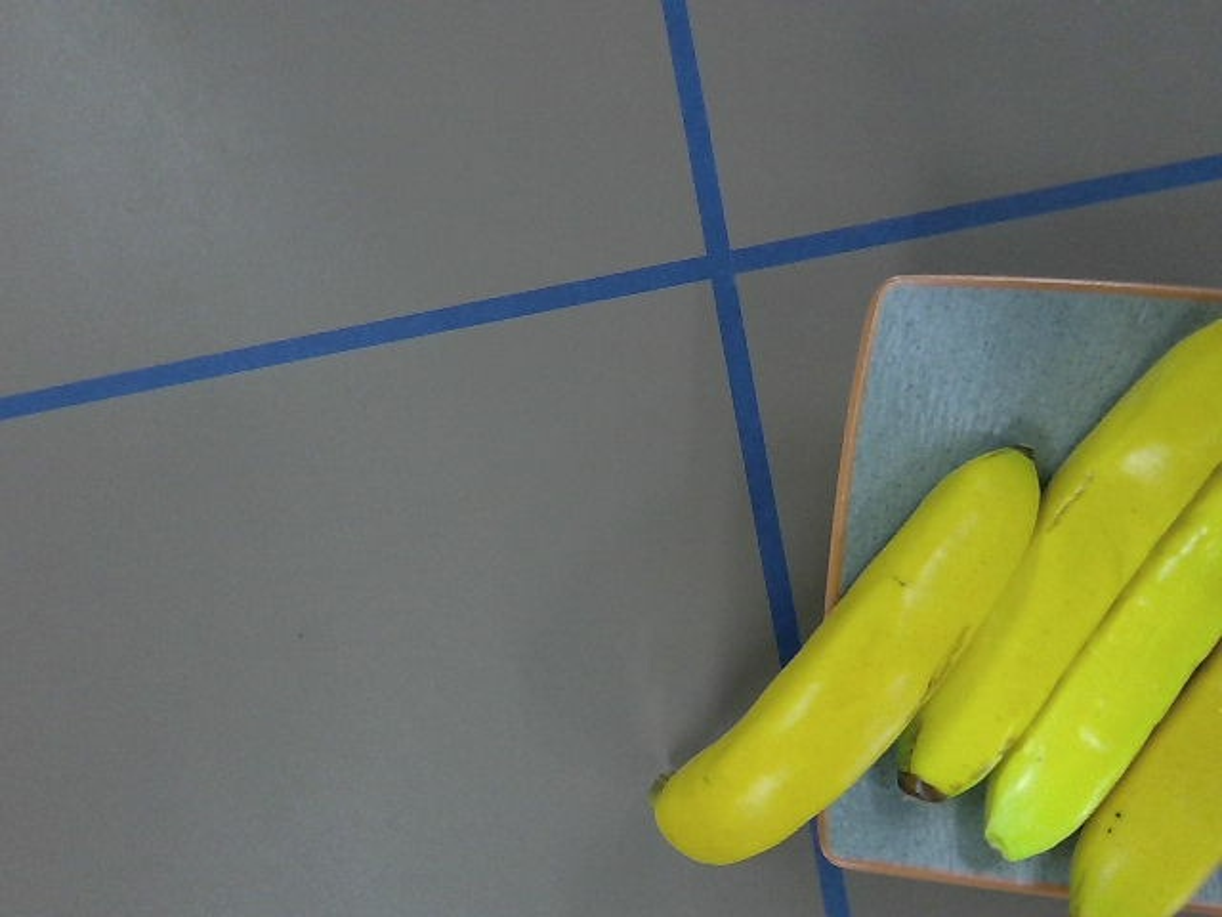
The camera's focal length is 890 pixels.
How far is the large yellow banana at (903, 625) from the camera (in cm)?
32.1
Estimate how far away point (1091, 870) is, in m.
0.300
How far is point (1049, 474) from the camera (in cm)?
32.5
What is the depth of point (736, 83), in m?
0.380
